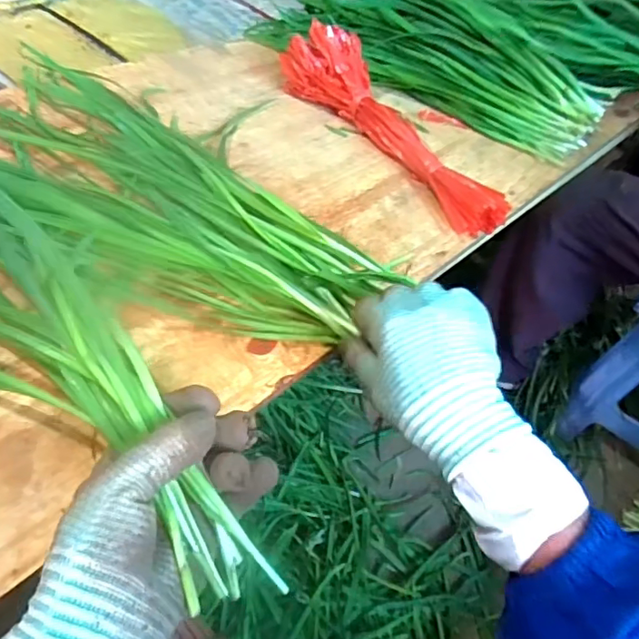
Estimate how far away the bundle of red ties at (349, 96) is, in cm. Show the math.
Edges: (289, 39), (506, 219)
Physical span ~ 30.6 cm
Span in pixels = sqrt((506 - 289)**2 + (219 - 39)**2) = 282 px
Focal length ~ 540 px
Distance from the camera = focal length * physical span / span in pixels = 540 * 30.6 / 282 = 58.6 cm
